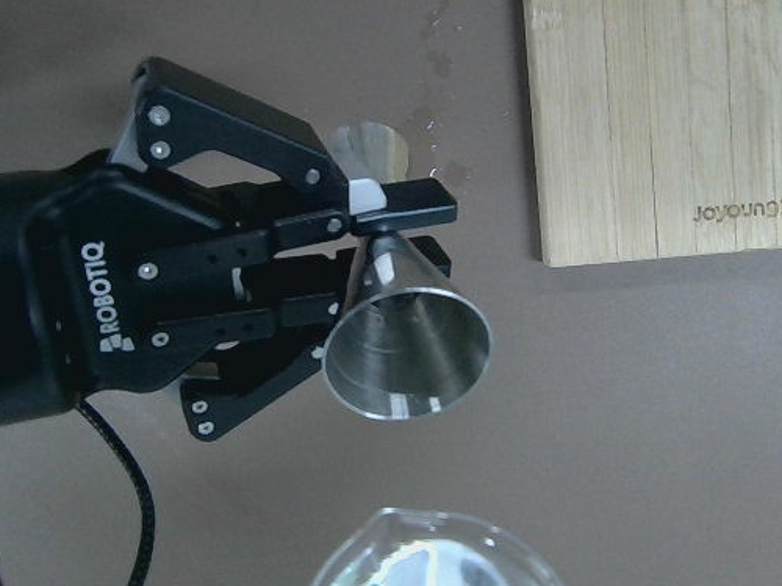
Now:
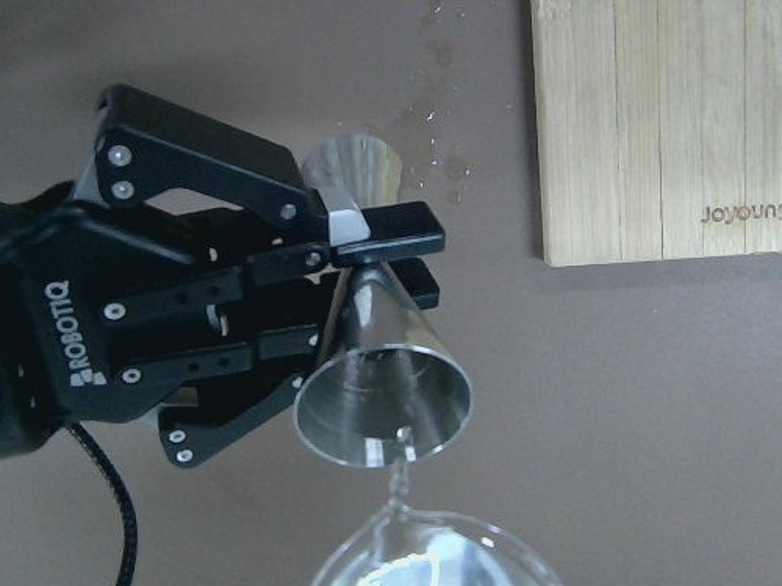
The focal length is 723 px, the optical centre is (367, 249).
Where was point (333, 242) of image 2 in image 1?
[353, 211]
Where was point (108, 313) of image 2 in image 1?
[142, 273]
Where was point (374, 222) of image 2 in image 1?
[390, 194]
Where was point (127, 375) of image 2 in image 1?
[156, 339]
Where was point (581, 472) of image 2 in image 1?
[584, 473]
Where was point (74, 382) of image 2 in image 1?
[103, 347]
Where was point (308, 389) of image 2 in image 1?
[334, 339]
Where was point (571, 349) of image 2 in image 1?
[571, 349]
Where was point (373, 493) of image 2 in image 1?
[378, 499]
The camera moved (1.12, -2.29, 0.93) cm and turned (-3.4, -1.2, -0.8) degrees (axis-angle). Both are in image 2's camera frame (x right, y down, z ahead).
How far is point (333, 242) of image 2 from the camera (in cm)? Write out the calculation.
Match in image 1: (353, 211)
Lens distortion: small
With the camera's turn undone = (353, 211) rotated by (3.4, 1.2, 0.8) degrees = (369, 168)
Disparity in y = 168 − 242 = -74 px
Pixels from centre = 168 − 249 = -81 px
Depth = (focal length × move down − pixels from centre × move ahead) ÷ disparity = (723 × (-2.29) − (-81) × 0.93) ÷ (-74) = (-1655.67 − (-75.33)) ÷ (-74) = -1580.34 ÷ (-74) = 21.4 cm
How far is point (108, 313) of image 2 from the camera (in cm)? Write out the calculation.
Match in image 1: (142, 273)
Lens distortion: small
With the camera's turn undone = (142, 273) rotated by (3.4, 1.2, 0.8) degrees = (159, 227)
Disparity in y = 227 − 313 = -86 px
Pixels from centre = 227 − 249 = -22 px
Depth = (focal length × move down − pixels from centre × move ahead) ÷ disparity = (723 × (-2.29) − (-22) × 0.93) ÷ (-86) = (-1655.67 − (-20.46)) ÷ (-86) = -1635.21 ÷ (-86) = 19.0 cm
